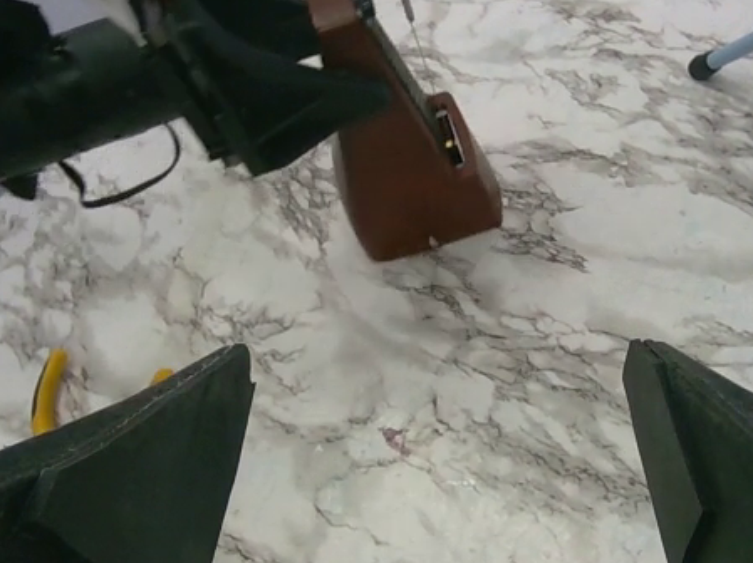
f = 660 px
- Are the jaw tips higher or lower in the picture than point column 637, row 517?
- Higher
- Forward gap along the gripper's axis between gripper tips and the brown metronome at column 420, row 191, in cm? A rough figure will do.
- 25 centimeters
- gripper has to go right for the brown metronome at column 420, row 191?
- No
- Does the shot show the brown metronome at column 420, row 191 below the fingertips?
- No
